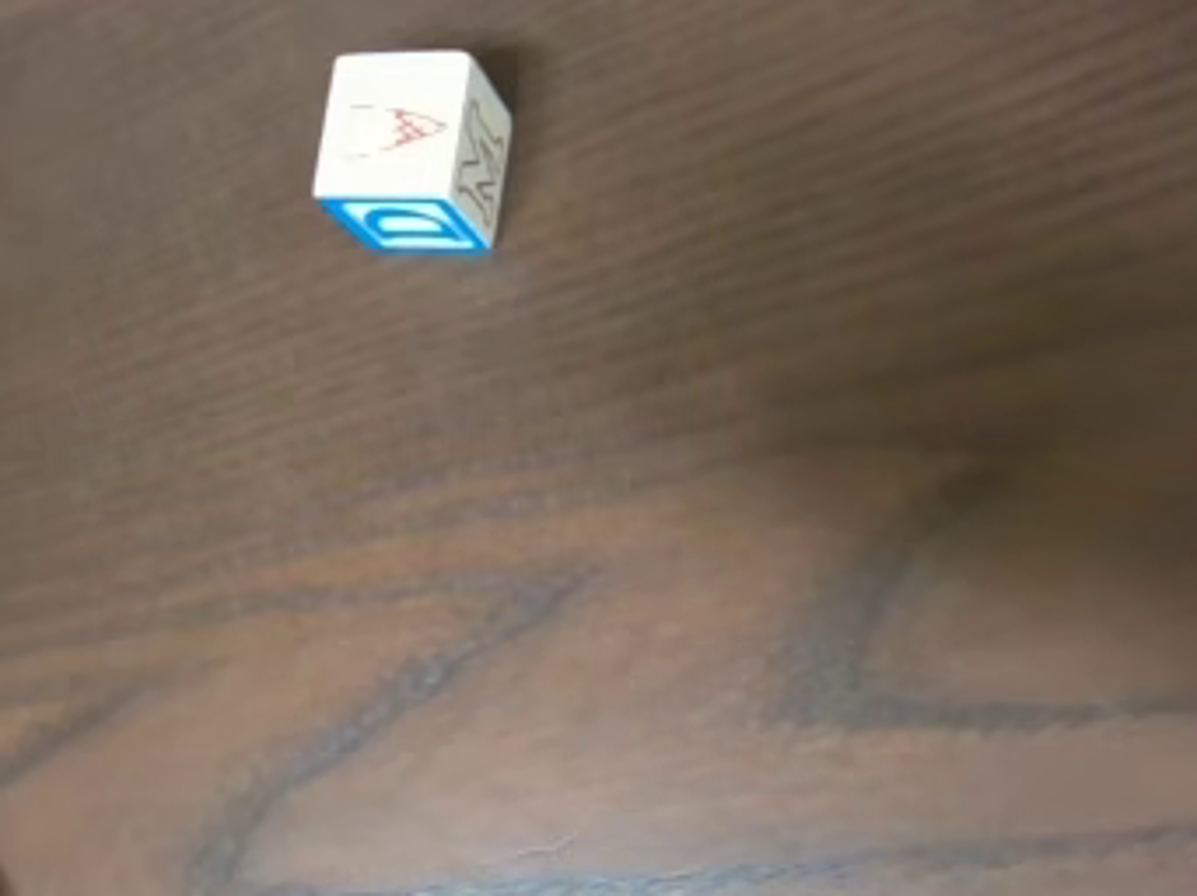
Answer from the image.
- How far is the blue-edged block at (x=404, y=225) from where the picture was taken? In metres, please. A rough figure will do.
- 0.24 m
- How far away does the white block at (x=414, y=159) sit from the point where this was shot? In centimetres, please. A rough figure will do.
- 22 cm
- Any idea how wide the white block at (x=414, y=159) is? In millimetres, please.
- 39 mm
